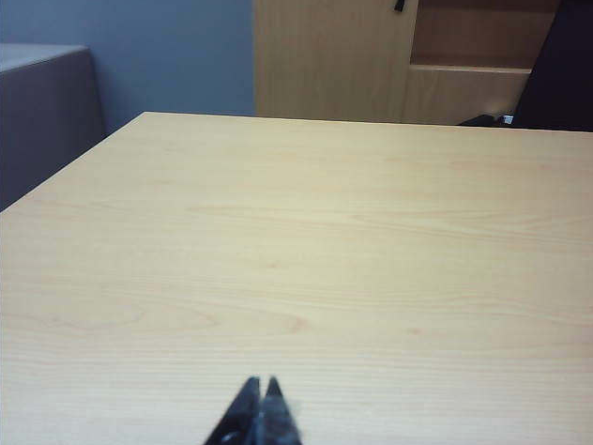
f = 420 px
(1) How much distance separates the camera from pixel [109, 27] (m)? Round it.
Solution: Looks like 2.08m.
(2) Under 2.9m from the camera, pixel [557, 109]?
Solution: yes
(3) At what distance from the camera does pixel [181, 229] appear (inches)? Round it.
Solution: It's roughly 19in from the lens.
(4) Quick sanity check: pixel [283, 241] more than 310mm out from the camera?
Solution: yes
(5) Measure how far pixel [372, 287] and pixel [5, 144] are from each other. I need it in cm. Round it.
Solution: About 177cm apart.
